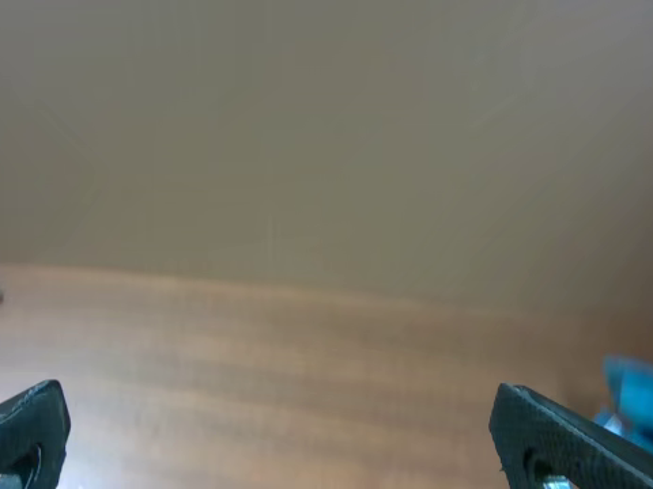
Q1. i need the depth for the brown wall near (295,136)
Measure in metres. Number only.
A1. 0.557

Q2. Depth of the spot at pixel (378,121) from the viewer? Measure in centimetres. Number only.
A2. 52.9

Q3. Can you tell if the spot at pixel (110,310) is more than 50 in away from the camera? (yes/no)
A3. No.

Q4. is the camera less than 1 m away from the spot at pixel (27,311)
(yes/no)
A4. Yes.

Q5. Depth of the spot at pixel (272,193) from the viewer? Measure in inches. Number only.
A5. 23.6

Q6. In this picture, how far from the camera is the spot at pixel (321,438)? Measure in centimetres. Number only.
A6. 40.7

